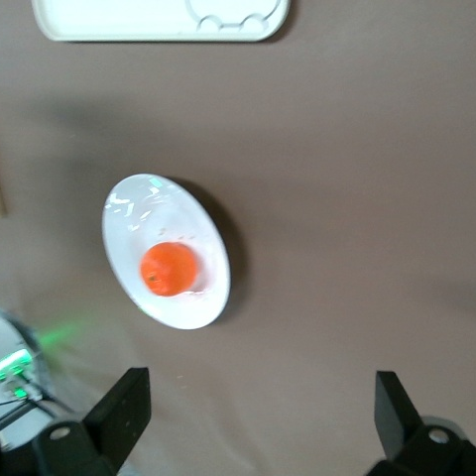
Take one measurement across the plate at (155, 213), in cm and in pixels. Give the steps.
Actual size: about 22.3 cm
Edge pixels: (128, 176), (203, 326)
Size in pixels = sqrt((203 - 128)^2 + (326 - 176)^2) = 168 px
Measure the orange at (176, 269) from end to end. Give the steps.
Actual size: about 7.6 cm
Edge pixels: (140, 269), (199, 269)
Size in pixels = 199 - 140 = 59 px
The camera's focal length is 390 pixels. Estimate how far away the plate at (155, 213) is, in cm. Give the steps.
Distance = focal length * actual size / size in pixels = 390 * 22.3 / 168 = 51.8 cm
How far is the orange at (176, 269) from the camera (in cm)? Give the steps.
Distance = focal length * actual size / size in pixels = 390 * 7.6 / 59 = 50.2 cm
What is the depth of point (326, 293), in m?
0.457
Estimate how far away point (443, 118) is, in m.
0.338
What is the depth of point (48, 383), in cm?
91.2
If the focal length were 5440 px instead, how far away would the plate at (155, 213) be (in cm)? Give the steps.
Distance = focal length * actual size / size in pixels = 5440 * 22.3 / 168 = 722.1 cm
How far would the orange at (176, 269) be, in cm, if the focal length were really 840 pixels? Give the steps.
Distance = focal length * actual size / size in pixels = 840 * 7.6 / 59 = 108.2 cm
